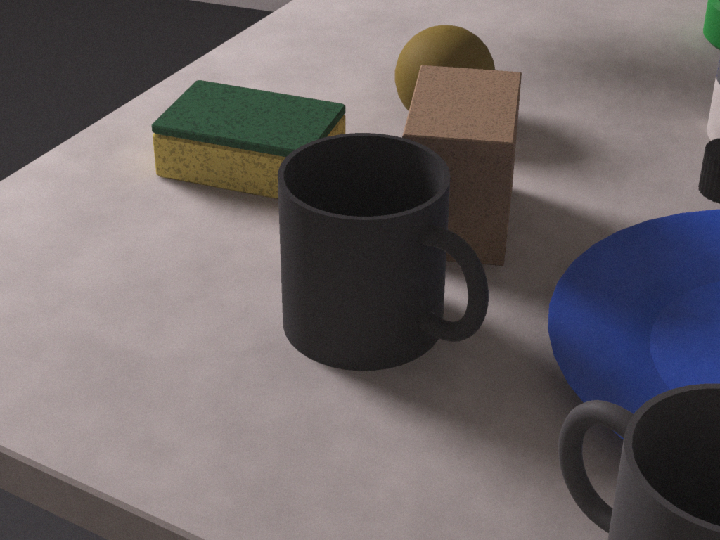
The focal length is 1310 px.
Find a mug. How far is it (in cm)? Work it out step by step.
Pixel: (370, 264)
Endpoints: (379, 133), (387, 368)
Apparent size = sqrt((387 - 379)**2 + (368 - 133)**2) = 235 px
Physical size ~ 12.2 cm
Distance = focal length * physical size / apparent size = 1310 * 12.2 / 235 = 68.0 cm
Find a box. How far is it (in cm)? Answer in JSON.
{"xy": [471, 148], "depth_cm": 70.0}
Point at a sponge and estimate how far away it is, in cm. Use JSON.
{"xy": [238, 135], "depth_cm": 78.9}
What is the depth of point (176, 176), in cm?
81.4
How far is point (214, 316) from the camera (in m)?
0.700
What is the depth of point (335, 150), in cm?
68.0
